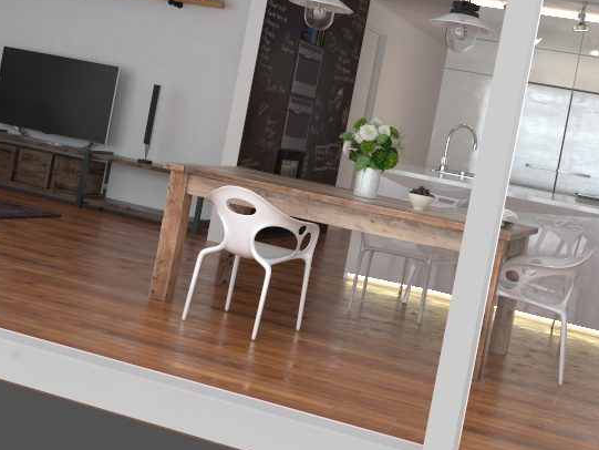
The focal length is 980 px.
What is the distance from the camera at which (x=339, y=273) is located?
299 inches

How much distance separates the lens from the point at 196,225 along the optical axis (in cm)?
835

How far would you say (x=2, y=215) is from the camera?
7349 mm

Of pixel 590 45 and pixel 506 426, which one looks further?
pixel 590 45

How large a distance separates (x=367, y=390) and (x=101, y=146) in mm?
5476

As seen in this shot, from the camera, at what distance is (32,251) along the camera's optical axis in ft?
20.4

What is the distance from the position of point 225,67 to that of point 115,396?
5570 millimetres

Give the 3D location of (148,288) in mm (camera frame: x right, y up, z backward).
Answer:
(-839, -353, -5669)

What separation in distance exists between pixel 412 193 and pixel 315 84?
418cm

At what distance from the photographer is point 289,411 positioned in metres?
3.16

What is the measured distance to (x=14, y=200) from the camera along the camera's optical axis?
8517 millimetres

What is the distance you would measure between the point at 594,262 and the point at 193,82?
395 cm

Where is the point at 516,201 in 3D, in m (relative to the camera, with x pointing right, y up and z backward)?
(1.52, 0.16, -6.81)

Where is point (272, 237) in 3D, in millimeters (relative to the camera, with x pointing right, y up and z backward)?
(-238, -113, -9035)

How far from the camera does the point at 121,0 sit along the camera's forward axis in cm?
901

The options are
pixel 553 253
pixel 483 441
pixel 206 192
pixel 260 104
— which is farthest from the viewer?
pixel 260 104

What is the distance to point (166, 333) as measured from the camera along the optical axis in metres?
4.68

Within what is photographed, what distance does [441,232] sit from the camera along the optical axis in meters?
4.84

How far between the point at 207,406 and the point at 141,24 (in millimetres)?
6227

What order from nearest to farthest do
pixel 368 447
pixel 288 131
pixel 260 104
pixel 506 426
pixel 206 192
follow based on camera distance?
pixel 368 447, pixel 506 426, pixel 206 192, pixel 260 104, pixel 288 131

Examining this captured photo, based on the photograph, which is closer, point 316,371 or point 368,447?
point 368,447

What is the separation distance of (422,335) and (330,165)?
455 cm
